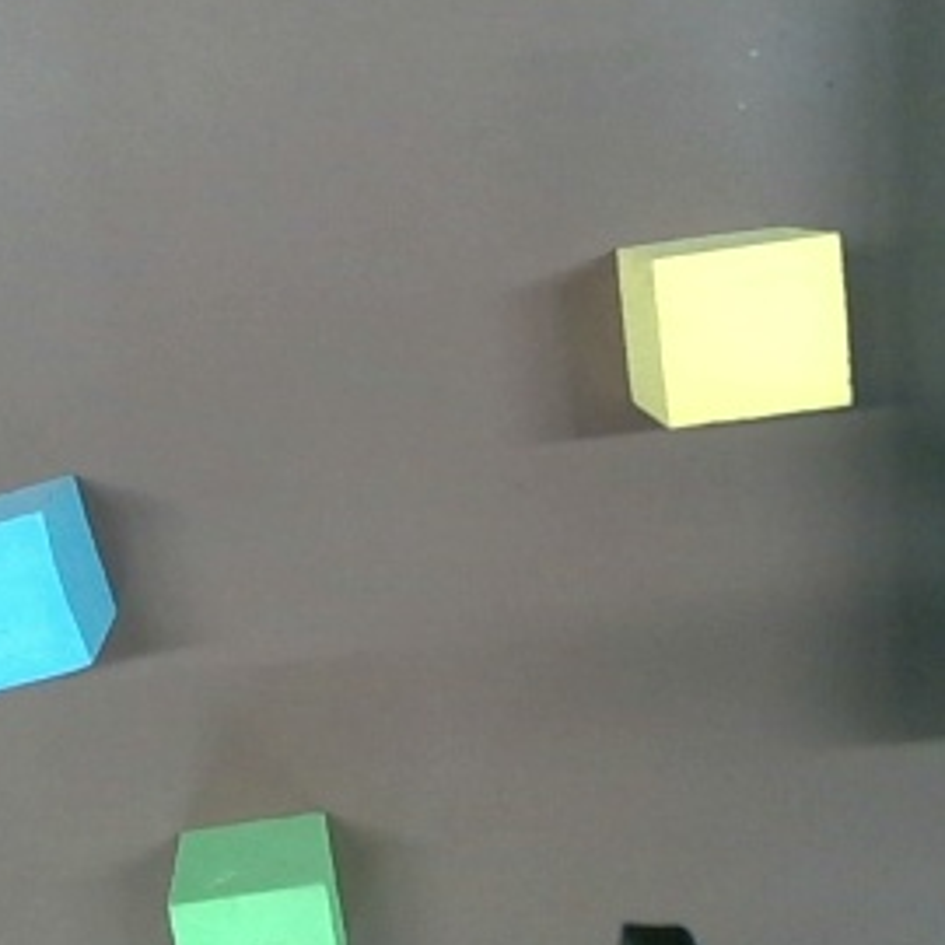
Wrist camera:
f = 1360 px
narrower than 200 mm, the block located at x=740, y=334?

Yes

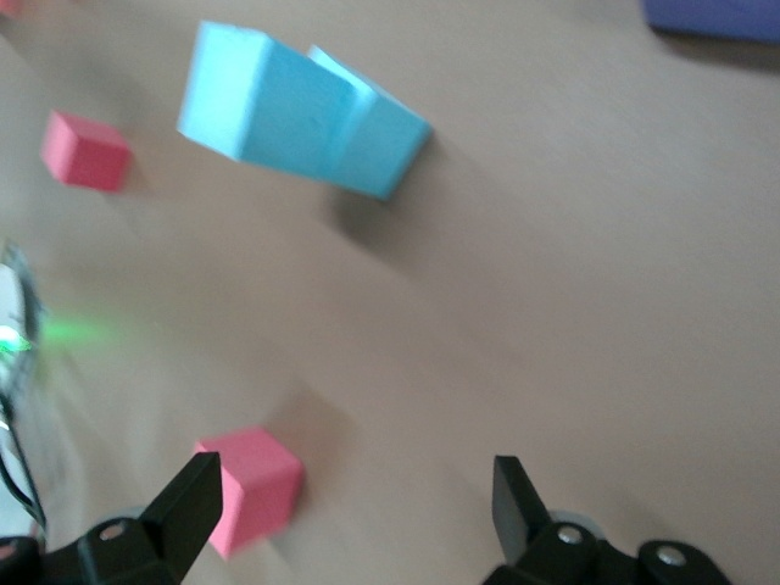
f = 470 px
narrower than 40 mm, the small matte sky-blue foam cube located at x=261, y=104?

No

